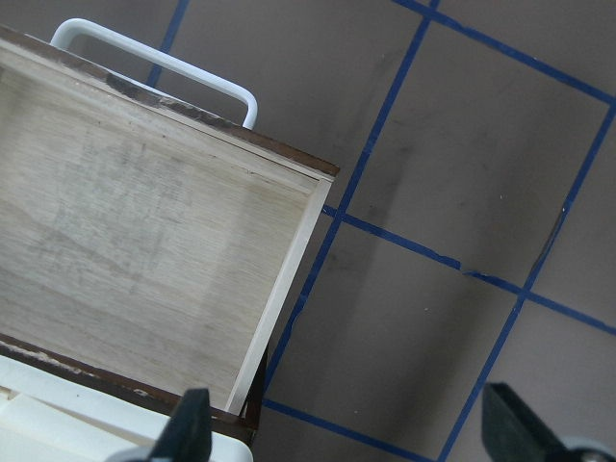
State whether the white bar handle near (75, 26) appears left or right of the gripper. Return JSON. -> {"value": "left"}
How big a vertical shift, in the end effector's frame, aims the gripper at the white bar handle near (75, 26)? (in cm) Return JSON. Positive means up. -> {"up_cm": 19.9}
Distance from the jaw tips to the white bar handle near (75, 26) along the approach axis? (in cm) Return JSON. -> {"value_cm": 20.1}
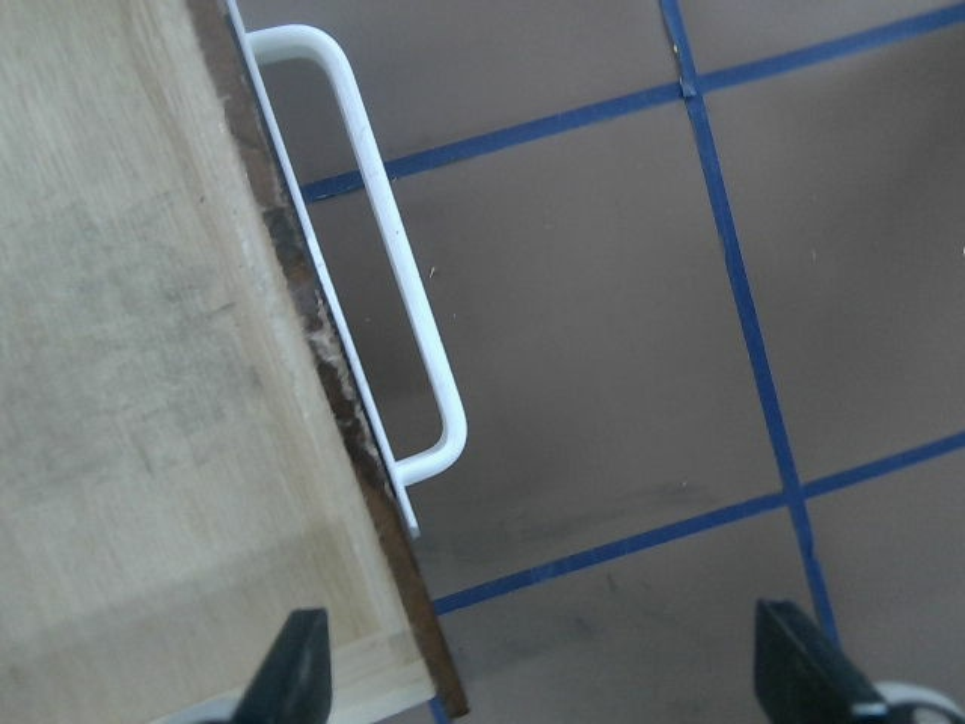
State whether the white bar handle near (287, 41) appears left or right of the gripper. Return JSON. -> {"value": "left"}
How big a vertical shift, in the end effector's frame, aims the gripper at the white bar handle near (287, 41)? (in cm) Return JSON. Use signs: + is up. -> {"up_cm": 16.1}
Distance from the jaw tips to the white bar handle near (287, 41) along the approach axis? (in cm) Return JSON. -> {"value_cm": 9.5}
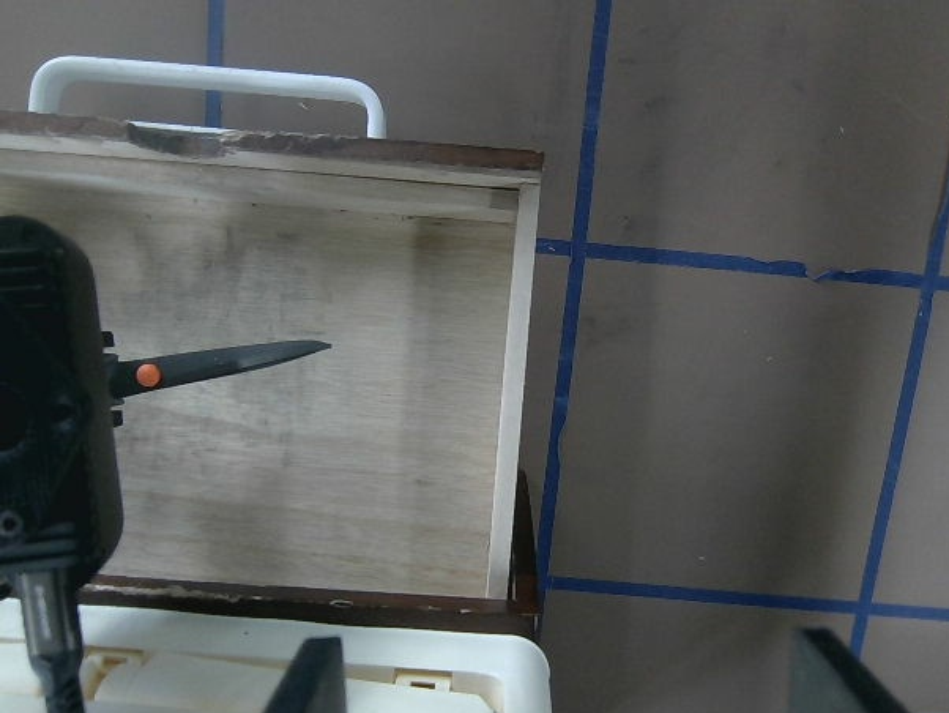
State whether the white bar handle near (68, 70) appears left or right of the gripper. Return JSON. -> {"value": "left"}
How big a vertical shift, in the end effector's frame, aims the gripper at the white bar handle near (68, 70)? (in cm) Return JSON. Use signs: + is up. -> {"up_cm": 18.6}
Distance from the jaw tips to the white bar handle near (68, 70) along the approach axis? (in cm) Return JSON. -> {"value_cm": 19.9}
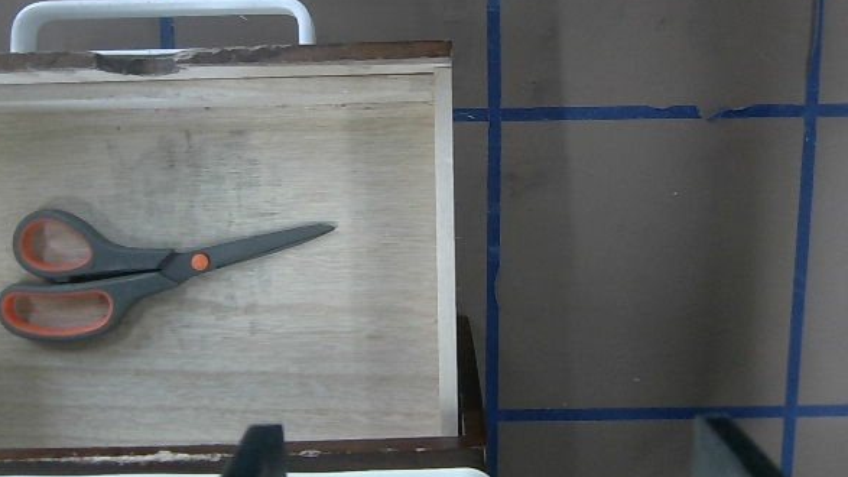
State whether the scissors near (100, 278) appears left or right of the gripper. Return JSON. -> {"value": "left"}
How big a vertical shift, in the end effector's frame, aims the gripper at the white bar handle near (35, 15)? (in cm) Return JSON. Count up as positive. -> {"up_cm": 13.4}
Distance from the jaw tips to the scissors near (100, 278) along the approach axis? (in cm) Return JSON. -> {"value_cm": 23.0}
